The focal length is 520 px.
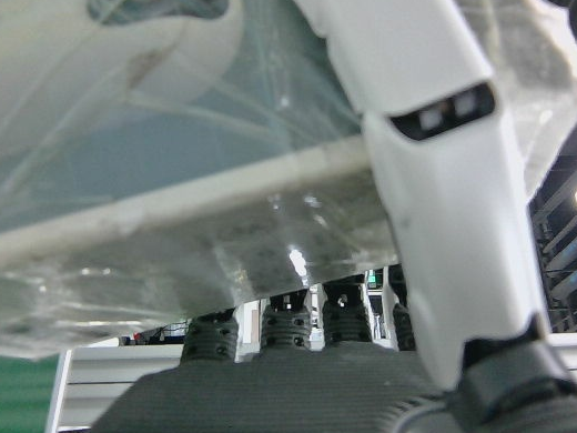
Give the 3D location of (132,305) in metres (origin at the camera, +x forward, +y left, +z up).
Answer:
(0.160, 0.048, -0.028)

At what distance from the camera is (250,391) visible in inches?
4.34

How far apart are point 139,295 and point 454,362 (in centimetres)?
9.3

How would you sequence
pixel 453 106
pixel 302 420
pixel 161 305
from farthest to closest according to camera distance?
pixel 161 305, pixel 302 420, pixel 453 106

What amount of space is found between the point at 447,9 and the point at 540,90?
0.135ft

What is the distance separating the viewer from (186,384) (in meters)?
0.114

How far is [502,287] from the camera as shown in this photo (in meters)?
0.077

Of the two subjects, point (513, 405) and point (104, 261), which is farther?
point (104, 261)

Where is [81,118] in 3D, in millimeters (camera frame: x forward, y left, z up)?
(108, 44, 21)

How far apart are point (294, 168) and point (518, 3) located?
56 millimetres

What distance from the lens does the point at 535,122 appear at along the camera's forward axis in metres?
0.117

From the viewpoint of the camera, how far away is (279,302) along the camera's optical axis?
191mm

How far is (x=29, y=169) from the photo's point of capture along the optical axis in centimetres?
10.7

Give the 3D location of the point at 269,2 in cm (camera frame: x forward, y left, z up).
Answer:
(10.4, 0.4, 4.4)

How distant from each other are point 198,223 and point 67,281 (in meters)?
0.064

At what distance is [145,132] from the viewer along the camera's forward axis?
10.5 centimetres

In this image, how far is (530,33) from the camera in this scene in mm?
100

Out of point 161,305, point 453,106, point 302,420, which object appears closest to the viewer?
point 453,106

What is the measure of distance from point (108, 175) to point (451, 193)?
0.067 m

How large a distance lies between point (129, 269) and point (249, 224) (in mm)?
35

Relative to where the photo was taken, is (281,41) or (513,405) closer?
(513,405)

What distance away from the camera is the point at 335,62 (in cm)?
8.5

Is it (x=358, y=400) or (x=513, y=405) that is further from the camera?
(x=358, y=400)
